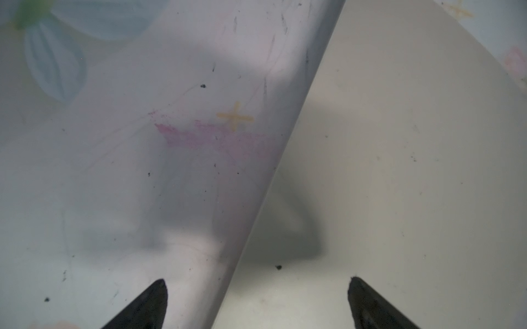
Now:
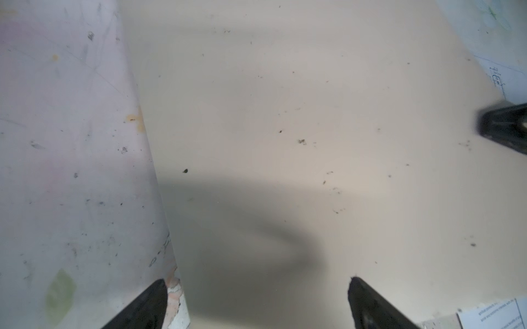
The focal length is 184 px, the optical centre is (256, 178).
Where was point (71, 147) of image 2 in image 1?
[275, 308]
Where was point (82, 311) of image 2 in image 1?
out of view
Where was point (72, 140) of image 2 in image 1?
[277, 301]
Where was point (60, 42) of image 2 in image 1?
[287, 179]
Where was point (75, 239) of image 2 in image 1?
out of view
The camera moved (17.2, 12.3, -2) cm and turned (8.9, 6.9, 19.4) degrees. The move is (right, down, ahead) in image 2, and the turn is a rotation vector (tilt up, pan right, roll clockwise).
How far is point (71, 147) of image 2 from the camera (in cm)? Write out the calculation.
Match in image 1: (275, 308)
Lens distortion: small, but non-square pixels can throw off triangulation
Estimated depth ≈ 14.1 cm
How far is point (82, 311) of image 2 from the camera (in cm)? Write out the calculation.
Match in image 1: out of view, so can't triangulate
Estimated depth ≈ 12.3 cm
